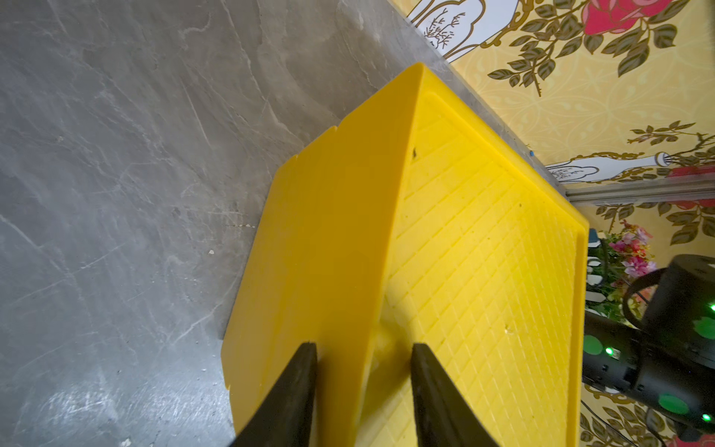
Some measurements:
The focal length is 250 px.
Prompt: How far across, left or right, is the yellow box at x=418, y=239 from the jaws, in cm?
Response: 2.4 cm to the right.

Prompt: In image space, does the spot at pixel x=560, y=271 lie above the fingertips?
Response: Yes.

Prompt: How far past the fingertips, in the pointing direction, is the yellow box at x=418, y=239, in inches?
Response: 1.0 in.

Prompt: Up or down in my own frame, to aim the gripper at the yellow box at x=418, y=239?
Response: Up.

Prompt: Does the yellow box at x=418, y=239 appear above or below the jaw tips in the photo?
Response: Above.

